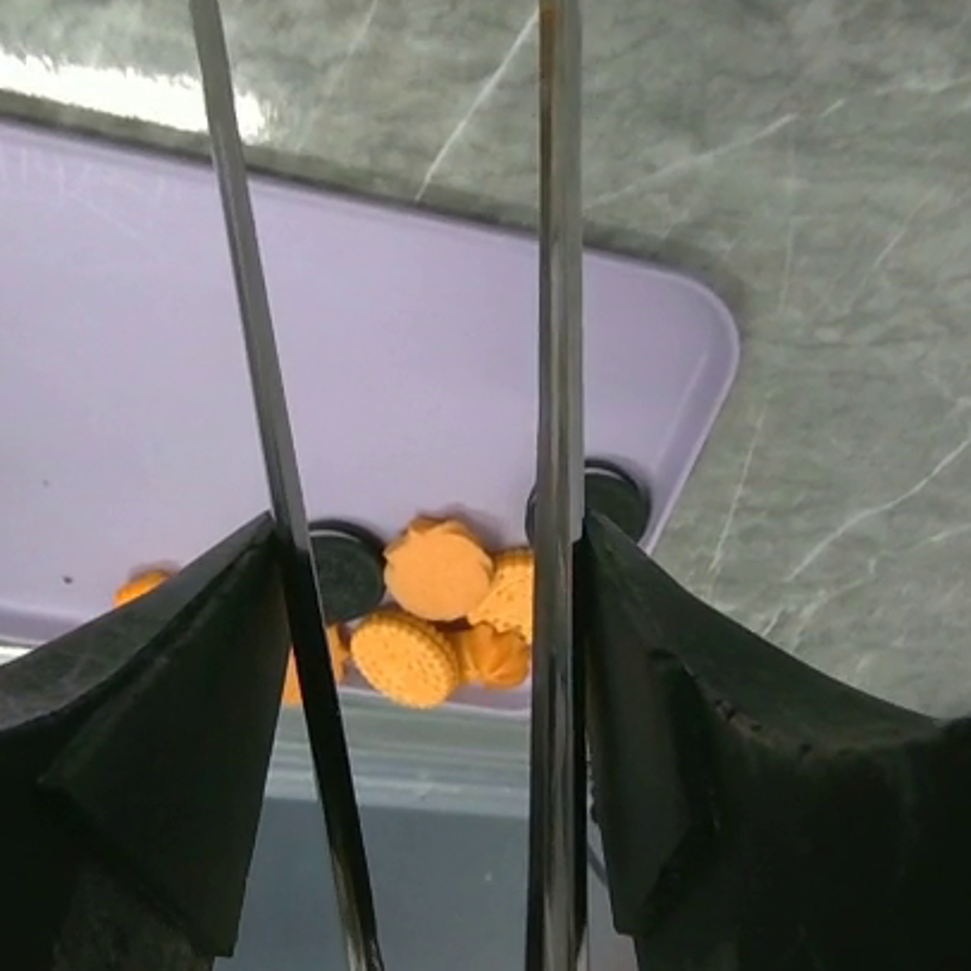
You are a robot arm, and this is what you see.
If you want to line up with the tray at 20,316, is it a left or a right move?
left
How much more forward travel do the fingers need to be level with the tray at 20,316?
That'd be 6 in.
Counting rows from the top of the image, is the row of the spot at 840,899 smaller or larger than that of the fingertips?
The row number is larger for the spot at 840,899.
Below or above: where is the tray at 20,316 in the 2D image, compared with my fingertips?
The tray at 20,316 appears above the fingertips in the 2D image.
